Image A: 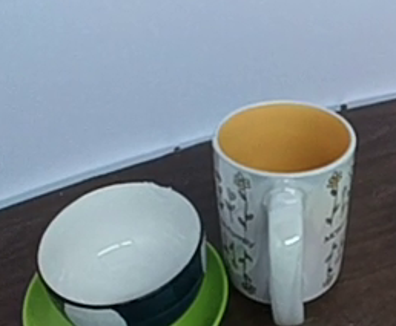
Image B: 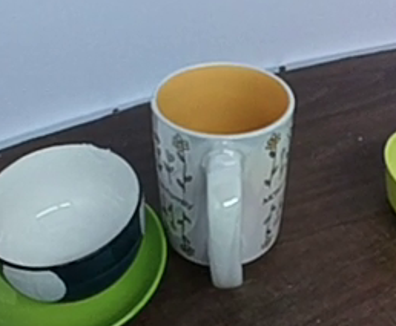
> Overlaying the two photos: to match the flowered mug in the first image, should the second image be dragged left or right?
right
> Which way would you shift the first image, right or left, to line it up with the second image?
left
